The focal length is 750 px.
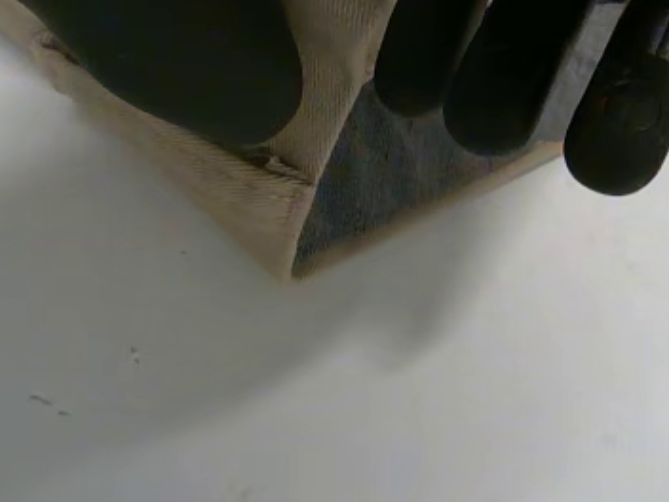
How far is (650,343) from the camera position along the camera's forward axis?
199mm

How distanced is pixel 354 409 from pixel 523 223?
73 mm

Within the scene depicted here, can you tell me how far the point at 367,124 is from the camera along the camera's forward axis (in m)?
0.182

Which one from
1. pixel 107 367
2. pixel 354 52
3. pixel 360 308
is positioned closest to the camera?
pixel 354 52

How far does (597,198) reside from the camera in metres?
0.213

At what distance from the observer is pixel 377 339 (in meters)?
0.162

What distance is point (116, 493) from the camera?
130mm

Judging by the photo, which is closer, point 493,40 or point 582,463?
point 493,40

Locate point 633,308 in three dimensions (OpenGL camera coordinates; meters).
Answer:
(0.082, -0.016, -0.201)

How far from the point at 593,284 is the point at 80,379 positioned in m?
0.130

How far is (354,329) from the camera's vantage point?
0.527ft

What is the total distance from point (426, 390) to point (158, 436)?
0.186 ft

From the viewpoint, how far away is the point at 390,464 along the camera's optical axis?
0.501ft

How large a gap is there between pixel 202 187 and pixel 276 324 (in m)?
0.031

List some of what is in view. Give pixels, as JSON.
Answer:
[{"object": "waistband", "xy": [325, 8]}]

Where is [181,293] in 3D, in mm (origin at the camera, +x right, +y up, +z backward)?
(-29, -8, -147)

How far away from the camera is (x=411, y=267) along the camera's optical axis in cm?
17.3

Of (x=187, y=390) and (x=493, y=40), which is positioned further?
(x=187, y=390)
